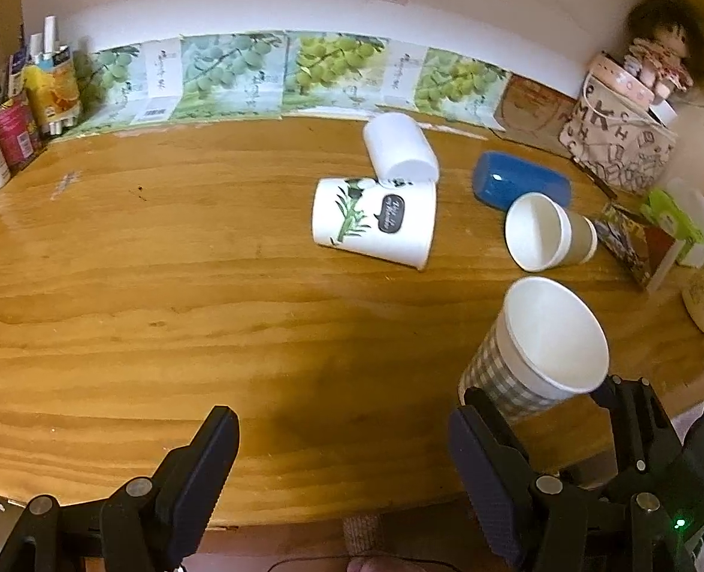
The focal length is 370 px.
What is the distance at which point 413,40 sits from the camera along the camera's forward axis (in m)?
0.458

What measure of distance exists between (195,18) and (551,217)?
504 millimetres

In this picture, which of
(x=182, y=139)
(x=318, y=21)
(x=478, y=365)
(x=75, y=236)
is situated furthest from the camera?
(x=318, y=21)

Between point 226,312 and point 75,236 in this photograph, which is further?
point 75,236

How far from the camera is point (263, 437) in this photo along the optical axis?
19.1 cm

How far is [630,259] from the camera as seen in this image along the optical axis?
0.344m

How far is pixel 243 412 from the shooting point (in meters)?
0.198

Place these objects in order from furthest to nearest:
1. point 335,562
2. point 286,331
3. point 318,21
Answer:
point 335,562 > point 318,21 > point 286,331

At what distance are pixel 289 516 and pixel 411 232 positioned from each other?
192 mm

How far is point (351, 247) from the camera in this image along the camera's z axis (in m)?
0.270

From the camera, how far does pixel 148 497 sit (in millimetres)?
65

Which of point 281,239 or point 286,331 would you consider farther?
point 281,239

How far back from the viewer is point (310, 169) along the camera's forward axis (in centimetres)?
36.3

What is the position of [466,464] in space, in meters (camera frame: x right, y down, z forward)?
(0.035, 0.052, 0.096)

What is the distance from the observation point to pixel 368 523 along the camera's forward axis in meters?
0.739

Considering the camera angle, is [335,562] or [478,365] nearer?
[478,365]

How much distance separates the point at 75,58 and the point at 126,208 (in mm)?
349

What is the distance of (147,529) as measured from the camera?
5.8cm

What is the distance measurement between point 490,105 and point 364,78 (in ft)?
0.739

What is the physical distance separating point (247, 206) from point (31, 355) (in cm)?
21.9

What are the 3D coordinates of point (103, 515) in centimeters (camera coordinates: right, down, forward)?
(-5.4, 4.9, 5.5)

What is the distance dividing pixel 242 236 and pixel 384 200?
0.388 feet

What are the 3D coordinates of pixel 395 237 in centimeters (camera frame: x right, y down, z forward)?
(3.0, -3.4, 25.2)
